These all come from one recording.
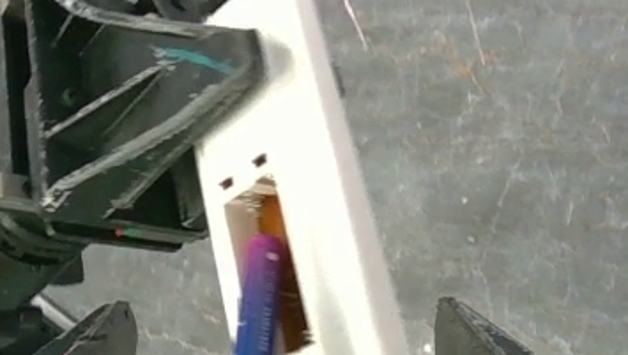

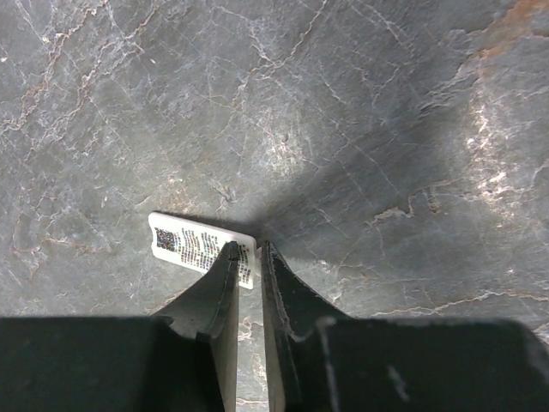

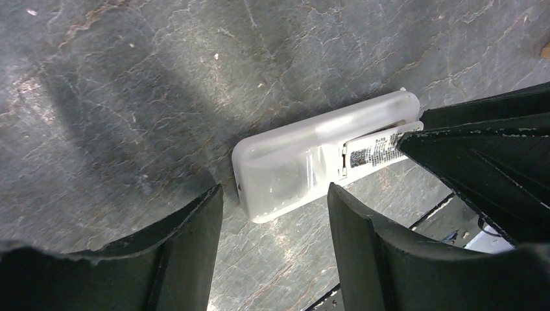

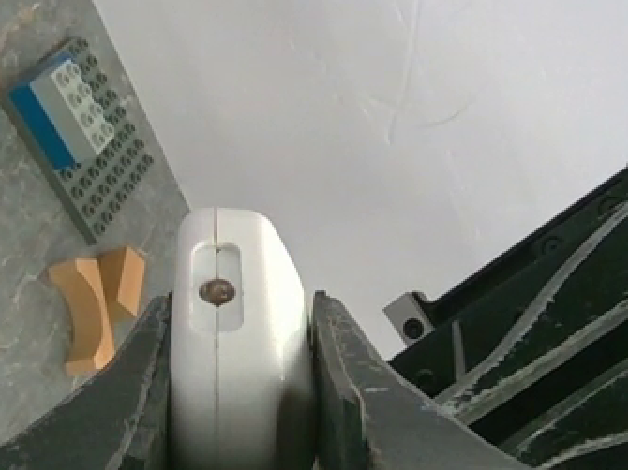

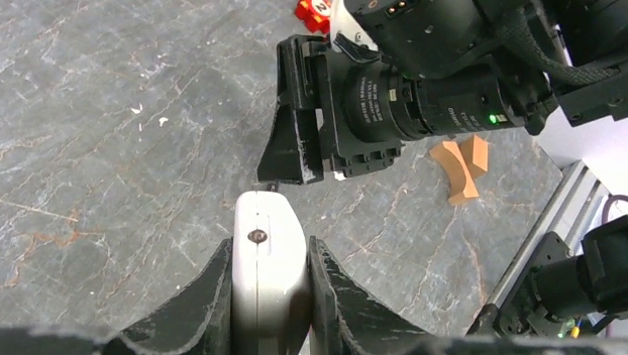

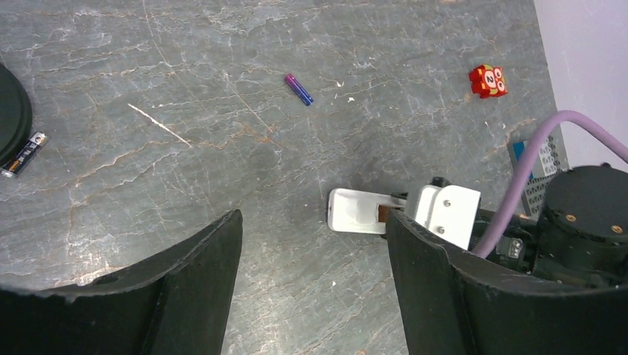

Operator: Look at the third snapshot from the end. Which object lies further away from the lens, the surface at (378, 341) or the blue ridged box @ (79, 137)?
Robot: The surface at (378, 341).
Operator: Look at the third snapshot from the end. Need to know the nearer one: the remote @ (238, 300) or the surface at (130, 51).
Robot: The remote @ (238, 300).
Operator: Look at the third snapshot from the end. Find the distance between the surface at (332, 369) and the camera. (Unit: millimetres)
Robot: 103 millimetres.
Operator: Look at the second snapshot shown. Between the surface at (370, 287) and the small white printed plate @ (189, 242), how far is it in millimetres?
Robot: 81 millimetres.
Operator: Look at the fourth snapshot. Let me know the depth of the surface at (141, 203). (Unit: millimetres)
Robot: 675 millimetres.
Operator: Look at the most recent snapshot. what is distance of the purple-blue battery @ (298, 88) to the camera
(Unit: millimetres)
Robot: 382 millimetres.
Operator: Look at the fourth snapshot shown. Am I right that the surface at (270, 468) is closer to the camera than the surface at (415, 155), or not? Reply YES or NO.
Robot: YES.
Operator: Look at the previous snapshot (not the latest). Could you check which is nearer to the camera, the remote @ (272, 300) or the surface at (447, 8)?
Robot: The remote @ (272, 300).
